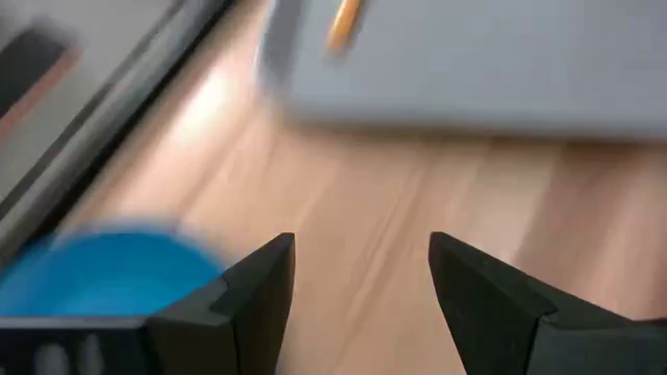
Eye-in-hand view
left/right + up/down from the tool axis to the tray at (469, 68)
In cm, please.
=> right: 9.5 centimetres, then up: 5.6 centimetres
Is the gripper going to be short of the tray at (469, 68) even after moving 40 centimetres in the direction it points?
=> no
